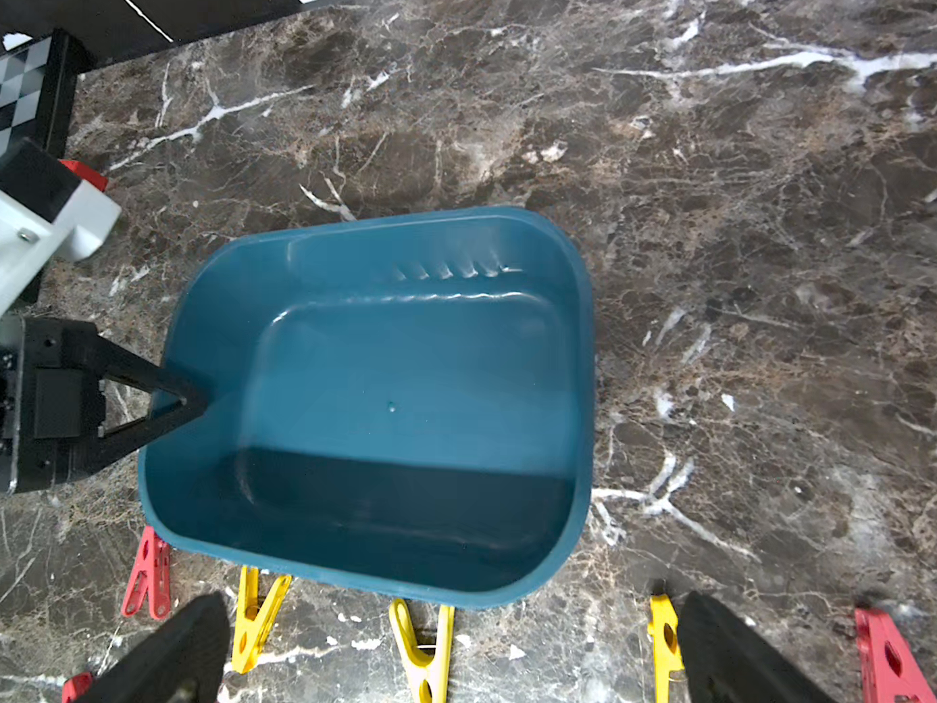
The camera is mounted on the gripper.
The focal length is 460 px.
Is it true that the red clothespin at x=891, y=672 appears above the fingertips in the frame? No.
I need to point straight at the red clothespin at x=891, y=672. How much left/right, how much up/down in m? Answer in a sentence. Aligning the claw with the red clothespin at x=891, y=672 in the gripper's frame takes 0.180 metres right and 0.104 metres down.
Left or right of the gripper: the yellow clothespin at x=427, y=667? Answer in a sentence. With respect to the fingers, the yellow clothespin at x=427, y=667 is located on the left.
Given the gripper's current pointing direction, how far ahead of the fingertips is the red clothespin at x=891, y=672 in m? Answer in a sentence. Projected onto the approach axis, the distance from the fingertips to the red clothespin at x=891, y=672 comes to 0.051 metres.
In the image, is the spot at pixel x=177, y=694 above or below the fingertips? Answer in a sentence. The spot at pixel x=177, y=694 appears below the fingertips in the image.
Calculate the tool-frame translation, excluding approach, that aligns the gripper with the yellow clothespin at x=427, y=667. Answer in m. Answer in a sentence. It's 0.013 metres left and 0.159 metres down in the gripper's frame.
